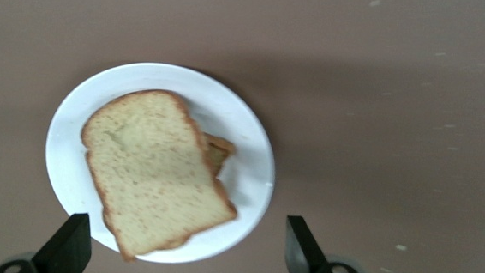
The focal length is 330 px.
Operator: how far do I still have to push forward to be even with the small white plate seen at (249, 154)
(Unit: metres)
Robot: 0.157 m more.
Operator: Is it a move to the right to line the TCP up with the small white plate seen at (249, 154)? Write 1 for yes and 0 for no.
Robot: 1
